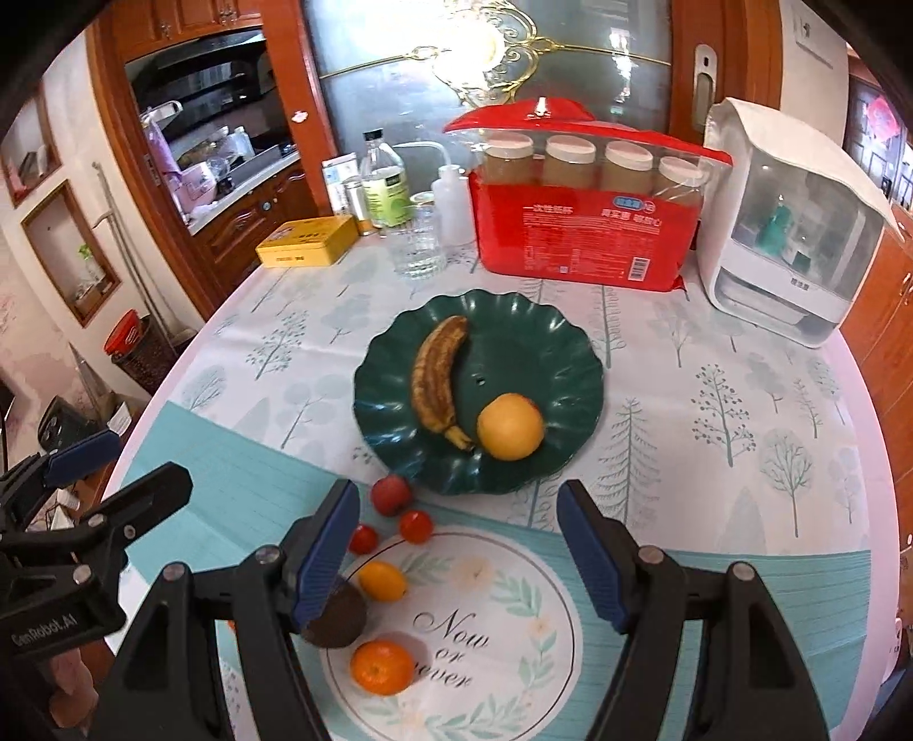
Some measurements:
Prompt: Interpolating halfway from the brown fuzzy fruit located at <337, 618> toward the yellow-orange round fruit located at <510, 426>, is the new point to the right or left of where you started? Answer in JSON.
Response: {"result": "right"}

Prompt: In a horizontally flipped copy of this photo, which side of the yellow-orange round fruit located at <510, 426> would the brown fuzzy fruit located at <337, 618> be on: right or left? Answer in JSON.
Response: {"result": "right"}

